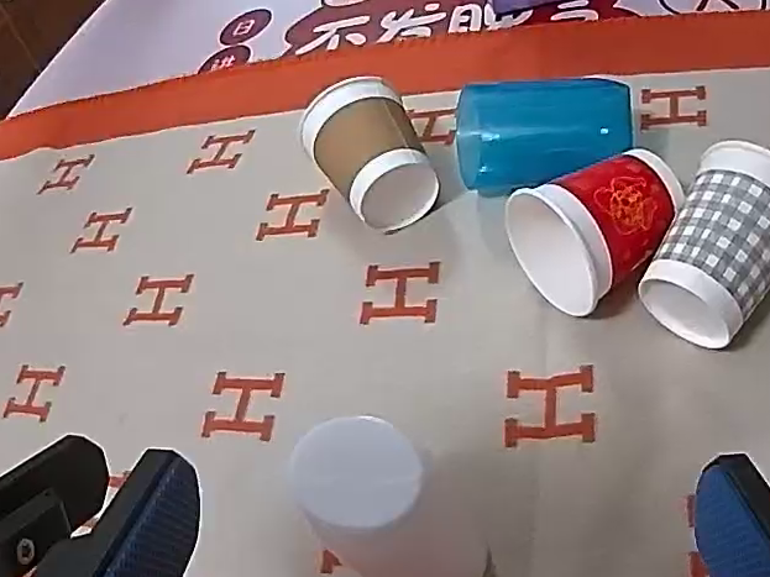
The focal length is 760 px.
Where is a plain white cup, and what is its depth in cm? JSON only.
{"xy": [415, 547], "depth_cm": 28.8}
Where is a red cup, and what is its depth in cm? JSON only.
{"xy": [587, 230], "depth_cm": 38.0}
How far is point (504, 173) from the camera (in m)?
0.47
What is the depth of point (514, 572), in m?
0.34
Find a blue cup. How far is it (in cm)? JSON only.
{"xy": [519, 135], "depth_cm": 46.1}
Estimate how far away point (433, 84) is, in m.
0.60
